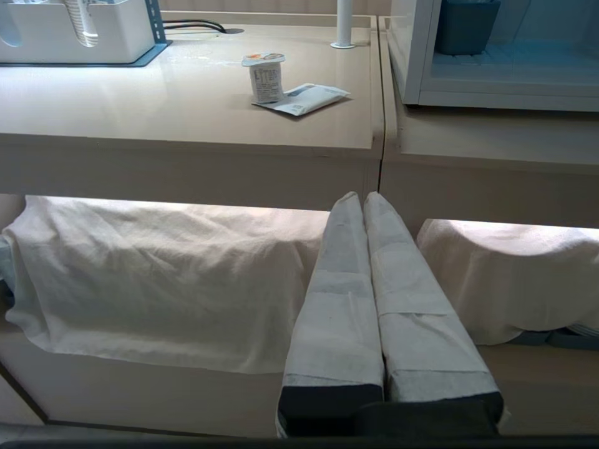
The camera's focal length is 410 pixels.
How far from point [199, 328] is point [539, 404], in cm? 71.9
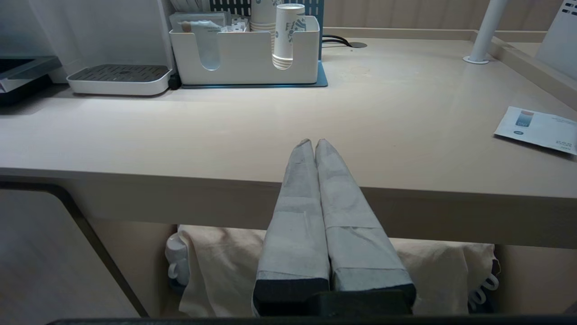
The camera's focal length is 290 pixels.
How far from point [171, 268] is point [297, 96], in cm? 47.4
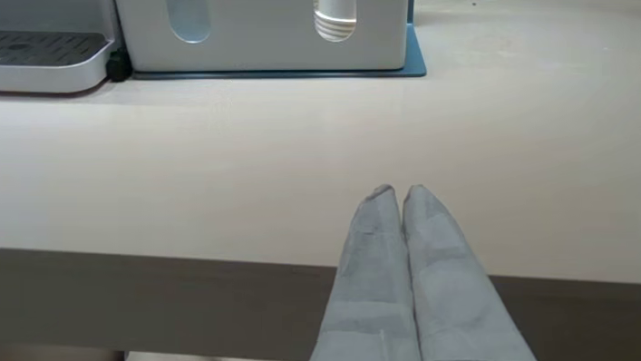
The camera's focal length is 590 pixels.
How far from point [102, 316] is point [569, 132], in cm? 38.9
